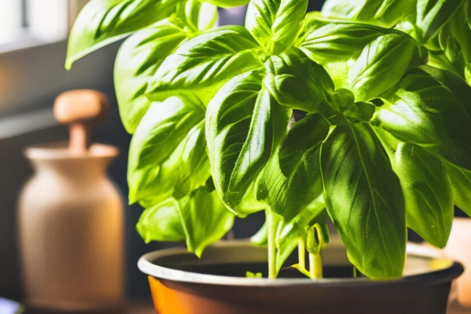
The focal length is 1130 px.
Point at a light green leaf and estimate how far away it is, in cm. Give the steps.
Pixel: (364, 201)
Edge pixels: (343, 126), (385, 278)
Apparent size = √((385 - 343)² + (278 - 126)²) = 158 px
Actual size ≈ 8.1 cm
Distance from the camera = focal length · actual size / apparent size = 1130 · 8.1 / 158 = 57.9 cm
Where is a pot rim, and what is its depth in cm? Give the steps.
Pixel: (212, 279)
Edge pixels: (140, 270), (463, 270)
Apparent size = 463 - 140 = 323 px
Actual size ≈ 18.6 cm
Distance from the camera = focal length · actual size / apparent size = 1130 · 18.6 / 323 = 65.1 cm
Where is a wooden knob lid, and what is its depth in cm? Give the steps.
Pixel: (80, 115)
Edge pixels: (74, 151), (84, 88)
Apparent size = √((84 - 74)² + (151 - 88)²) = 64 px
Actual size ≈ 4.8 cm
Distance from the camera = focal length · actual size / apparent size = 1130 · 4.8 / 64 = 84.8 cm
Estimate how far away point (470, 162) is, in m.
0.574
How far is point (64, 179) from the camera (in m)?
0.816
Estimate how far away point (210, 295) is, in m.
0.637
